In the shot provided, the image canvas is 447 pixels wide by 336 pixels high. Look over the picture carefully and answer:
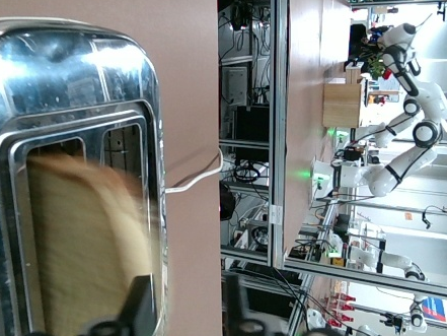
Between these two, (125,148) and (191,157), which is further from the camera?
(191,157)

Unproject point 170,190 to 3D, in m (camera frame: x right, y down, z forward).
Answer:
(-0.088, 0.037, 0.652)

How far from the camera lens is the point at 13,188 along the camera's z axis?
0.164 m

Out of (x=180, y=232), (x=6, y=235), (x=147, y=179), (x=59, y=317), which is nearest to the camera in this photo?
(x=6, y=235)

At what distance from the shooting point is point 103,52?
20.7 cm

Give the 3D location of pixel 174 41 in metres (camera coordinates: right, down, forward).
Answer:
(-0.080, -0.208, 0.633)

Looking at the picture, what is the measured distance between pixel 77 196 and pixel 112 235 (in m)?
0.024

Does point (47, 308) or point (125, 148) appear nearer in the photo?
point (47, 308)

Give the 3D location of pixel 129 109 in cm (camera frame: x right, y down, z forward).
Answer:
(-5.7, -3.6, 23.5)

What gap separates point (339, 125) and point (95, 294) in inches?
92.30

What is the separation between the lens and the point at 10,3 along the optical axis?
13.67 inches

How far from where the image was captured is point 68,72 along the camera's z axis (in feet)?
0.606

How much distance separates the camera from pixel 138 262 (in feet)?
0.558

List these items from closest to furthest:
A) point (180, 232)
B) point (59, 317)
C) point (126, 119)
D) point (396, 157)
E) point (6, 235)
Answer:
point (6, 235) → point (59, 317) → point (126, 119) → point (180, 232) → point (396, 157)

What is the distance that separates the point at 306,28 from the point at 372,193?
0.901m

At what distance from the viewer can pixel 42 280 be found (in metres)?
0.187

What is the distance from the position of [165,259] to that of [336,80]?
97.12 inches

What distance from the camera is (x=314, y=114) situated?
1982mm

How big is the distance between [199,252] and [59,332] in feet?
2.027

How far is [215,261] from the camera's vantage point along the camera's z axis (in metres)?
0.889

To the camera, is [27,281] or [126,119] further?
[126,119]

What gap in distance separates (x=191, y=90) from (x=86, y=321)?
1.862 feet

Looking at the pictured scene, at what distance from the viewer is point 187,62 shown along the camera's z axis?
681mm
